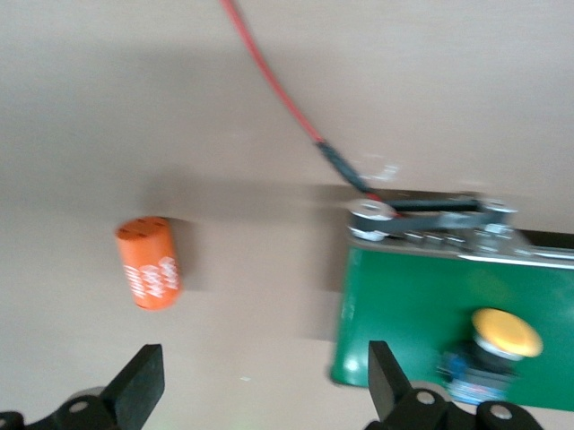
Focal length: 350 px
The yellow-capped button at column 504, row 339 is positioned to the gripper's right.
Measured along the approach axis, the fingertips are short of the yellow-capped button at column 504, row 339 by 9 cm.
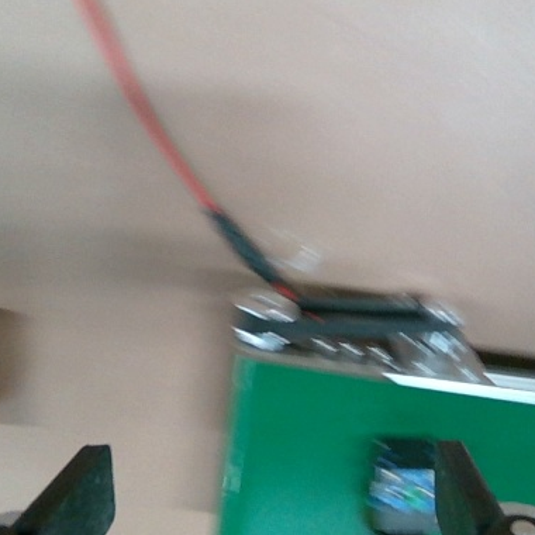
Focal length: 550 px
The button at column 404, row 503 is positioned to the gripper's right.
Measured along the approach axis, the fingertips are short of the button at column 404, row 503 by 13 cm.
